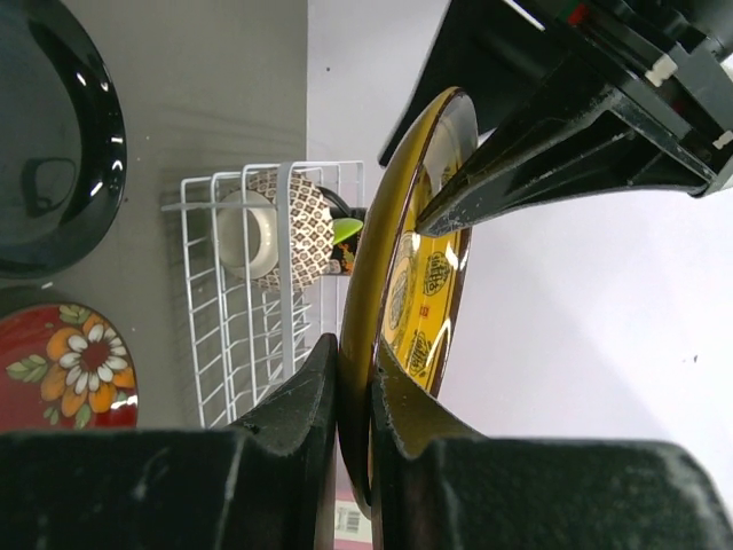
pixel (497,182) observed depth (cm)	16.6
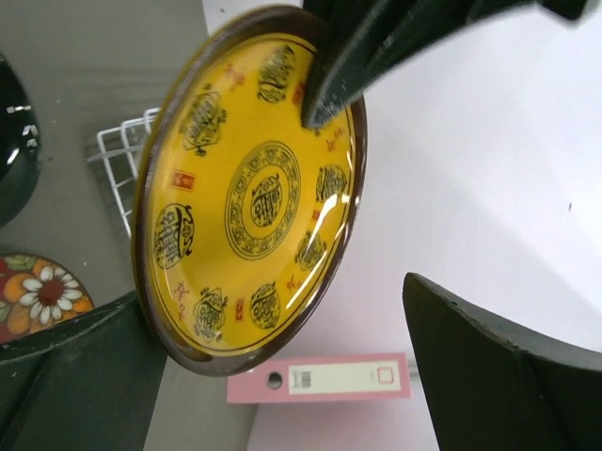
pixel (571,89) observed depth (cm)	70.8
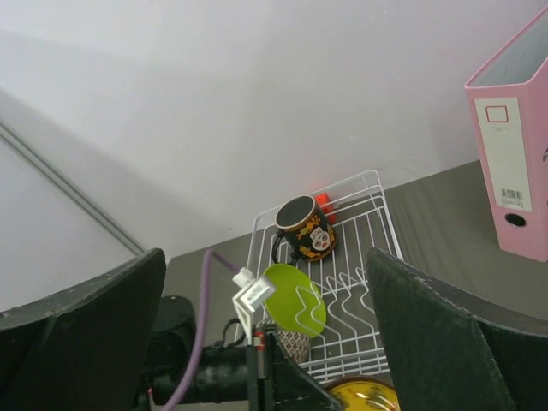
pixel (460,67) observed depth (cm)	63.8
